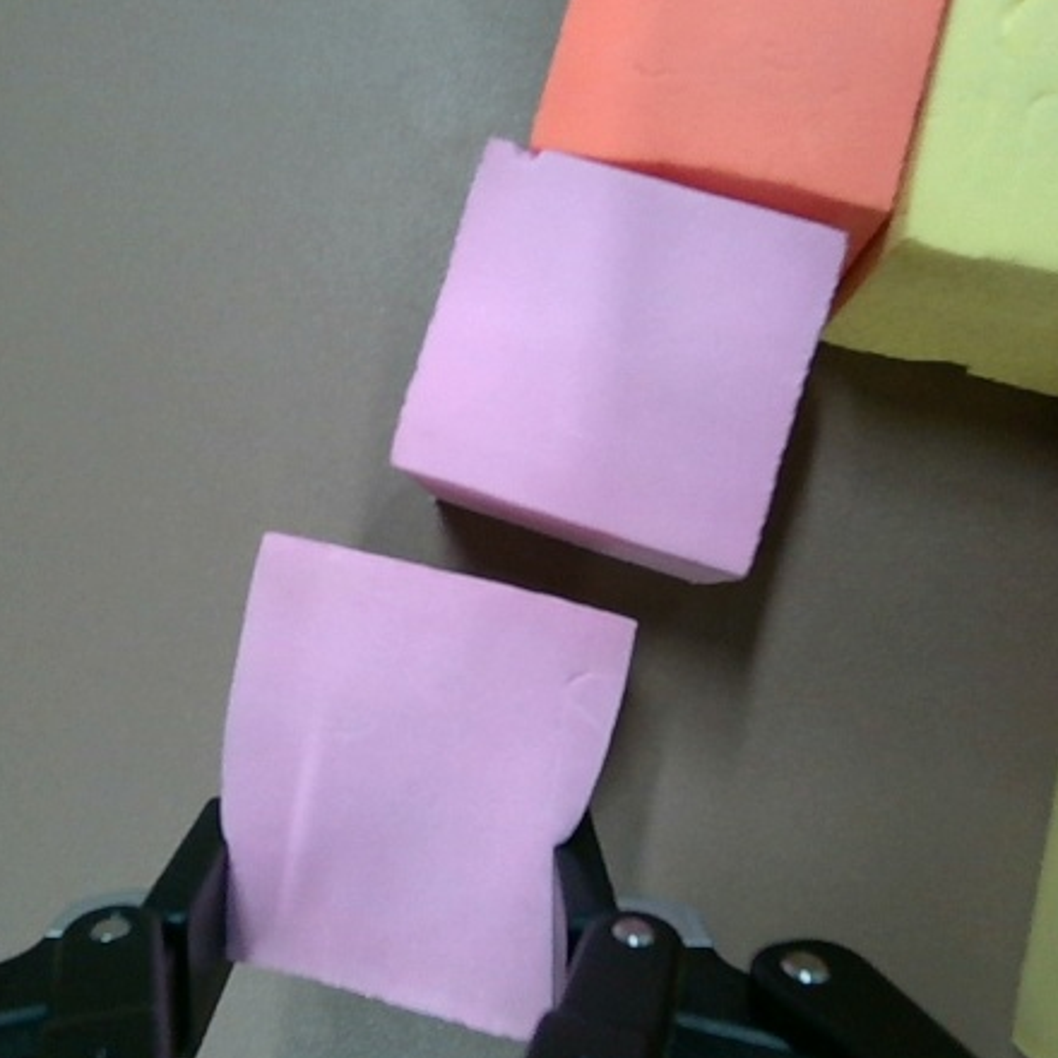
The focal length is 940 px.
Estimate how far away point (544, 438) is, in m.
0.155
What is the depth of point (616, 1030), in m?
0.090
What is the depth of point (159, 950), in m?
0.112
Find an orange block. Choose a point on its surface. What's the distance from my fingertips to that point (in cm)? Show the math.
Where the fingertips would meet: at (396, 879), depth: about 16.4 cm
Orange block: at (749, 70), depth: about 15.4 cm
Forward = object depth - fingertip depth = 15.4 - 16.4 = -1.0 cm
Right of the fingertips: about 5.9 cm
Down from the fingertips: about -13.8 cm
Total distance = sqrt(forward^2 + right^2 + down^2) = sqrt((-1.0)^2 + 5.9^2 + (-13.8)^2) = 15.0 cm
